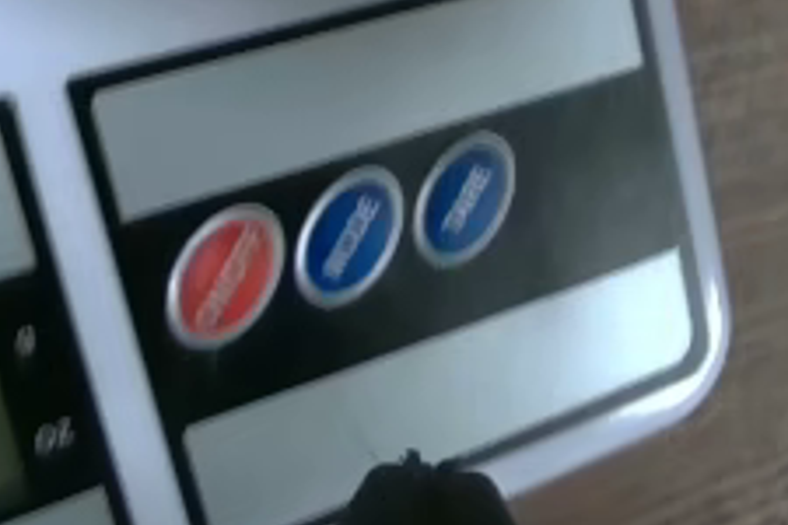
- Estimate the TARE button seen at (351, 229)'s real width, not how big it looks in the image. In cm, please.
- 1.0 cm
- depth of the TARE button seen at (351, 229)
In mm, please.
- 125 mm
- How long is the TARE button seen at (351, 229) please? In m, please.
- 0.016 m
